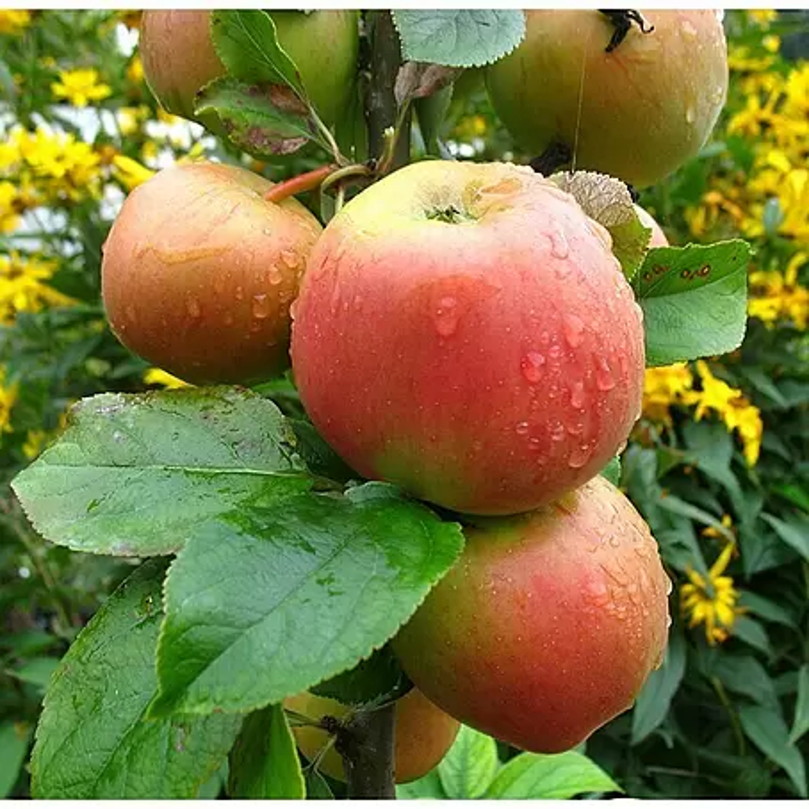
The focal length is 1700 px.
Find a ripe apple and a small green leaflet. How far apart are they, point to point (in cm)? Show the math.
Ripe apple: at (467, 339), depth: about 35.4 cm
Small green leaflet: at (294, 594), depth: about 34.7 cm
Gap across the image: about 6.3 cm
Depth gap = 35.4 - 34.7 = 0.7 cm
Straight-line distance = sqrt(gap across the image^2 + depth gap^2) = sqrt(6.3^2 + 0.7^2) = 6.3 cm
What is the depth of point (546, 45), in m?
0.455
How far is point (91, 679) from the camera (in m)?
0.390
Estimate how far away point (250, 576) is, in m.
0.348
